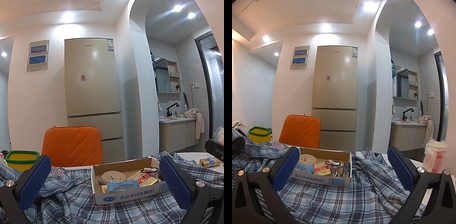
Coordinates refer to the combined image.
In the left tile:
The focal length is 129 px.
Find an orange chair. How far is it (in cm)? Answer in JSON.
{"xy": [72, 144], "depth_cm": 64.8}
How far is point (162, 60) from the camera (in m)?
1.872
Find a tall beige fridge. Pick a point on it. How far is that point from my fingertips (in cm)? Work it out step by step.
Where the fingertips would meet: at (103, 152), depth ~ 13.1 cm
Tall beige fridge: at (93, 96), depth ~ 118.3 cm
Ahead = object depth - fingertip depth = 118.3 - 13.1 = 105.2 cm
Right of the fingertips ~ -9.7 cm
Down from the fingertips ~ -24.0 cm
Straight-line distance = sqrt(ahead**2 + right**2 + down**2) = sqrt(105.2**2 + (-9.7)**2 + (-24.0)**2) = 108.3 cm
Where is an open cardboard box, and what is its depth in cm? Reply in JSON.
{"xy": [126, 196], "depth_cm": 27.8}
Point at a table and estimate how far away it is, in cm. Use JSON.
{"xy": [188, 155], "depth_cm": 51.5}
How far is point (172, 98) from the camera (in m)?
1.949
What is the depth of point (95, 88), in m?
1.184
